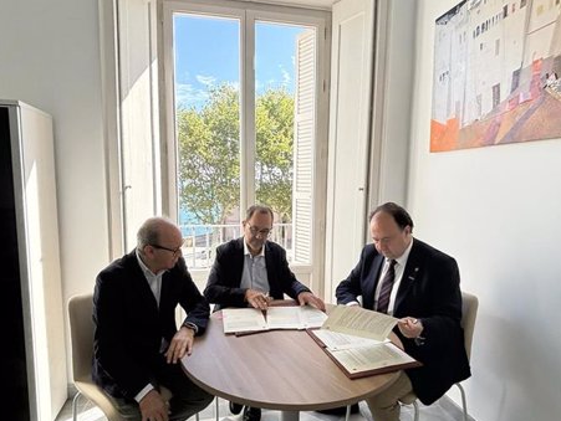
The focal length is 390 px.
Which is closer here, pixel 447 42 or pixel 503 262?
pixel 503 262

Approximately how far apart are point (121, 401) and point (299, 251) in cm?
199

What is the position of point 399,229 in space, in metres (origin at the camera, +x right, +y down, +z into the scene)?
(0.53, 0.08, 1.71)

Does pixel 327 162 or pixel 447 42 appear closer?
pixel 447 42

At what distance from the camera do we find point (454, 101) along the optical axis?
6.92 feet

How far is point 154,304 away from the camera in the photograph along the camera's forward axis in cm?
159

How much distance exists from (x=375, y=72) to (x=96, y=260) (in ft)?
6.83

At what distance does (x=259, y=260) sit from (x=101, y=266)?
0.93 m

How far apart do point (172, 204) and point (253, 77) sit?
1.14 m

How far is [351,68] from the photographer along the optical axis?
2791 millimetres

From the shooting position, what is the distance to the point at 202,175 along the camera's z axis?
3.00 metres

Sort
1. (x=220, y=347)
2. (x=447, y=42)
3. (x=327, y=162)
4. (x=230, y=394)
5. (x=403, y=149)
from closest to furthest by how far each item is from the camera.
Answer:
1. (x=230, y=394)
2. (x=220, y=347)
3. (x=447, y=42)
4. (x=403, y=149)
5. (x=327, y=162)

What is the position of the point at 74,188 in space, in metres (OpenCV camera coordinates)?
(-1.16, -0.12, 2.20)

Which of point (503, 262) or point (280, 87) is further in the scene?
point (280, 87)

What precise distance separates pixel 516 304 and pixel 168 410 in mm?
1570

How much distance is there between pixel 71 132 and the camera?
2.18 metres

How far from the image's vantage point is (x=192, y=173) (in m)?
2.99

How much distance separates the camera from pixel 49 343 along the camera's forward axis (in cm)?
201

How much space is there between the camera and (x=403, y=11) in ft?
8.26

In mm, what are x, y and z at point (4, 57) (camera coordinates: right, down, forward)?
(-1452, -802, 2073)

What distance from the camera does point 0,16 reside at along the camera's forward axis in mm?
2050

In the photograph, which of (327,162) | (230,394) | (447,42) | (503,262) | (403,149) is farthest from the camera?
(327,162)

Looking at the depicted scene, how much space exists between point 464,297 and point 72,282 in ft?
6.93
